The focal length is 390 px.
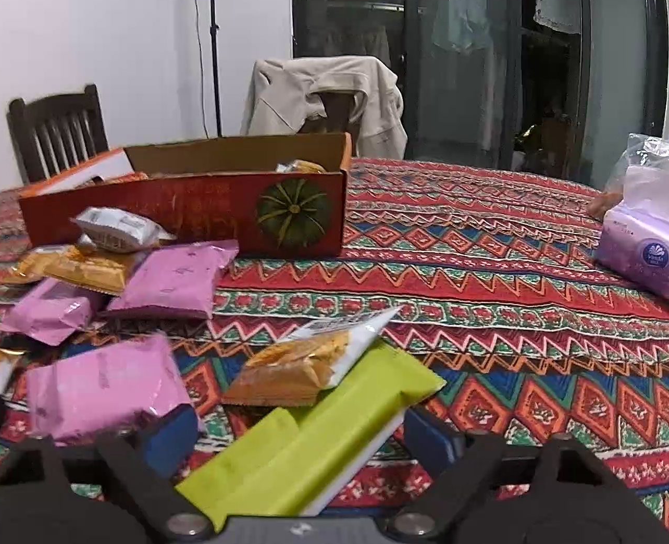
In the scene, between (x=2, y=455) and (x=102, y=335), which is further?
(x=102, y=335)

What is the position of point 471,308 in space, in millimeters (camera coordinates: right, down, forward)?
(94, 23, 253)

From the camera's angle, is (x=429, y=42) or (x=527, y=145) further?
(x=527, y=145)

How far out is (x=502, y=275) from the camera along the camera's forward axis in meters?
0.298

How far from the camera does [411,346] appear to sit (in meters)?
0.216

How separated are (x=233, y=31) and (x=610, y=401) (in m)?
2.014

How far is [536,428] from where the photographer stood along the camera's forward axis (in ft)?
0.523

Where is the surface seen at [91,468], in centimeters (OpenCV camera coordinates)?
(-5.5, 4.4, 6.7)

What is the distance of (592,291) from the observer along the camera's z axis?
0.928 ft

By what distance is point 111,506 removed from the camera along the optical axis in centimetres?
4.8

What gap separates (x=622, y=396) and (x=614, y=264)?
0.641 ft

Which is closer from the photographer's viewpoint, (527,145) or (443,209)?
(443,209)

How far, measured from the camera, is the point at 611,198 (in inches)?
17.51

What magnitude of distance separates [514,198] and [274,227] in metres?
0.375

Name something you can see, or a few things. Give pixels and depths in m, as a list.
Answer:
- lime-green wrapper (322,432): 0.127 m
- red cardboard box (197,203): 0.293 m

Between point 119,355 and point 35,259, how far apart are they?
0.683 ft

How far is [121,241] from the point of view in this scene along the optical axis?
0.793 ft

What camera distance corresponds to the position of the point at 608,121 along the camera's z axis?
70.50 inches
